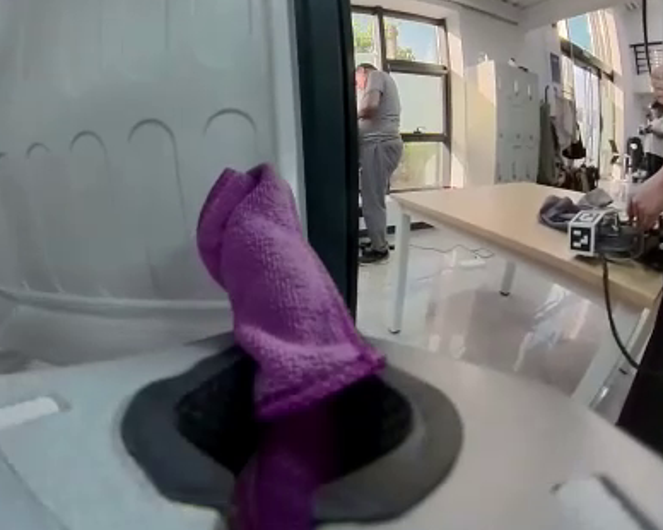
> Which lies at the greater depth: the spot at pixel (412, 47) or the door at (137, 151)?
spot at pixel (412, 47)
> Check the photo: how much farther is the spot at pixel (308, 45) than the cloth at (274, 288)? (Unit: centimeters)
3.2
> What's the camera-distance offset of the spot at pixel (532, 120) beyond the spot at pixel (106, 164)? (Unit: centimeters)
212.5
